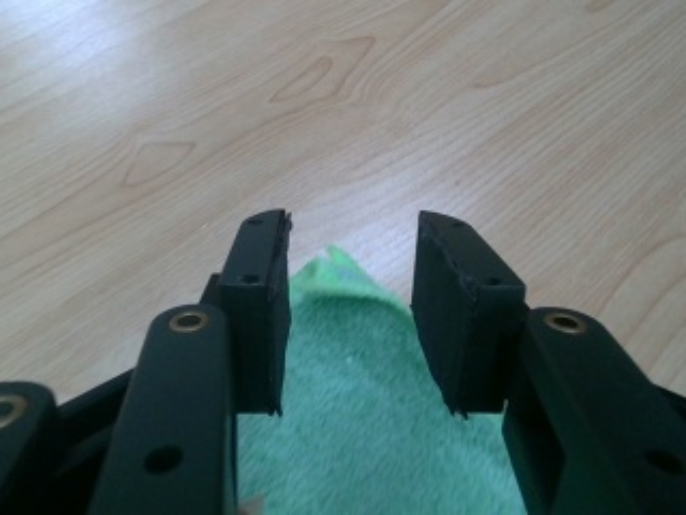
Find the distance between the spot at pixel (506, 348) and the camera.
7.9 centimetres
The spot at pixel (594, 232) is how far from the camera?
18.5 centimetres
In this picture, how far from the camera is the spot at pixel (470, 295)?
7.8 centimetres
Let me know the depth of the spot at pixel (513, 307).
7.7 centimetres
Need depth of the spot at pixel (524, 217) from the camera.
18.3 centimetres
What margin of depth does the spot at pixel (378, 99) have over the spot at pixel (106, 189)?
3.4 centimetres
